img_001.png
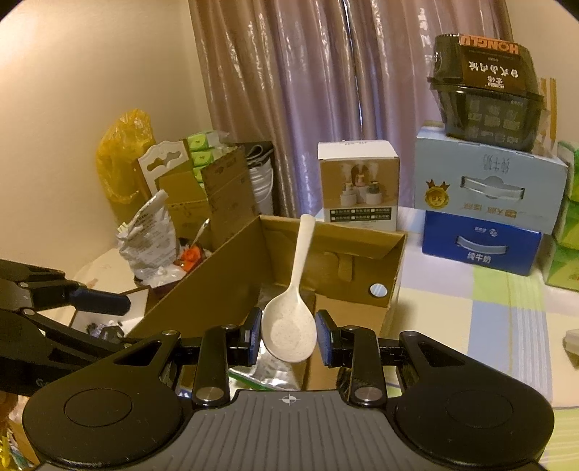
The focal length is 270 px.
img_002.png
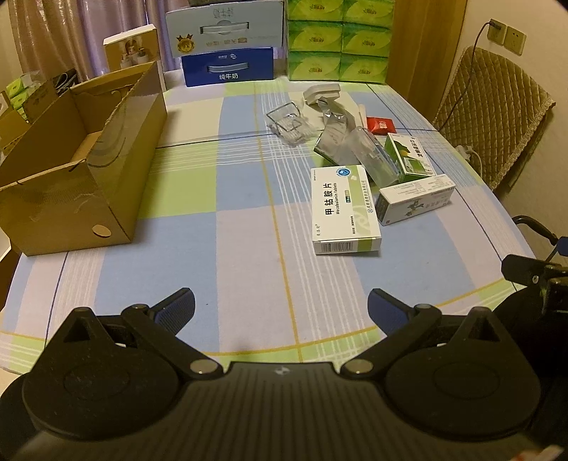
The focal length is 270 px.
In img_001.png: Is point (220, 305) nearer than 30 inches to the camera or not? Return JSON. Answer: {"result": true}
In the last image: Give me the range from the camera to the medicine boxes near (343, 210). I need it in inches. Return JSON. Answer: {"result_in": 11.2}
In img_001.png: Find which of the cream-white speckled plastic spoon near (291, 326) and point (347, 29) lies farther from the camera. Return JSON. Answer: {"result": "point (347, 29)"}
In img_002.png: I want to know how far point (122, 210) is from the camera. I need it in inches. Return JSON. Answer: {"result_in": 10.5}
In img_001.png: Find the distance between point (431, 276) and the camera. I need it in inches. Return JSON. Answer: {"result_in": 16.2}
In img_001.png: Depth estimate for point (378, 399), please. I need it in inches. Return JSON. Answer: {"result_in": 2.1}
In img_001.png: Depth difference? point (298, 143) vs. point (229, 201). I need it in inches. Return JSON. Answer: {"result_in": 12.2}
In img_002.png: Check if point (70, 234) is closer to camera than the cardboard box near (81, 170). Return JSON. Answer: {"result": false}
